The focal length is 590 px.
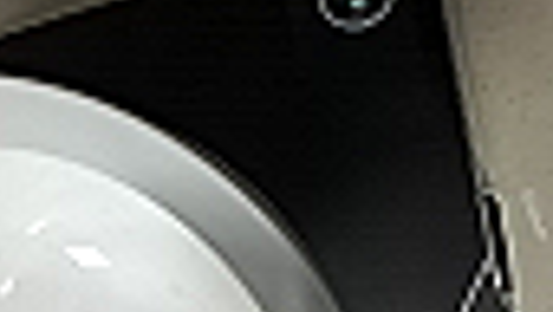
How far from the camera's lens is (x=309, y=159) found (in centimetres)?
41.8

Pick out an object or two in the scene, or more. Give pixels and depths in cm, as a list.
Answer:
- white bowl (22, 295): 16.4 cm

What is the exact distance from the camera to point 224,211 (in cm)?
15.8

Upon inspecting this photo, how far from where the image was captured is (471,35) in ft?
1.850

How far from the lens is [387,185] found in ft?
1.332

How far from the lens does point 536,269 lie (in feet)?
2.095

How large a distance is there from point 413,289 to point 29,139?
306 millimetres

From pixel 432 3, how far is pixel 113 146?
313 millimetres

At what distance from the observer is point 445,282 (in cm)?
39.5

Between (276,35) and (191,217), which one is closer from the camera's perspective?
(191,217)

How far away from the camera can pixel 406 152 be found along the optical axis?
0.406m

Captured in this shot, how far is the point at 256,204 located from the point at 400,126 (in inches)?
10.42

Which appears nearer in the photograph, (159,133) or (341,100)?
(159,133)

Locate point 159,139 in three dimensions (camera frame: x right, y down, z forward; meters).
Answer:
(-0.032, -0.004, 0.158)

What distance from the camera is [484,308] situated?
0.413 m

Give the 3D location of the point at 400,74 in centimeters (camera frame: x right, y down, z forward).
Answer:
(8.4, -5.5, 41.2)

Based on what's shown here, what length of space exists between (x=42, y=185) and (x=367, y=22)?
0.308m

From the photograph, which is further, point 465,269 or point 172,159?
point 465,269
